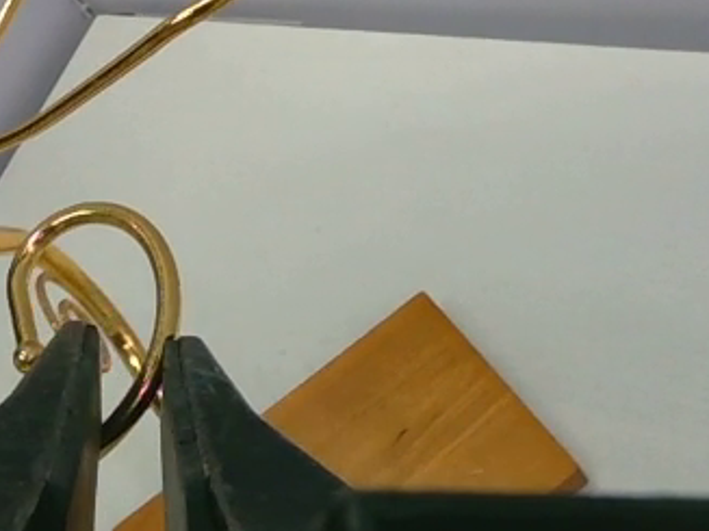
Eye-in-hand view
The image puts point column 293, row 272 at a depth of 22.3 inches.
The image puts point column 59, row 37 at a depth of 30.0 inches.
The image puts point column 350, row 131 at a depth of 23.8 inches.
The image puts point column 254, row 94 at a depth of 25.7 inches.
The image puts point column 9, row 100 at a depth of 28.9 inches.
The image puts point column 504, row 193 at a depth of 21.2 inches.
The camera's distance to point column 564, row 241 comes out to 20.2 inches.
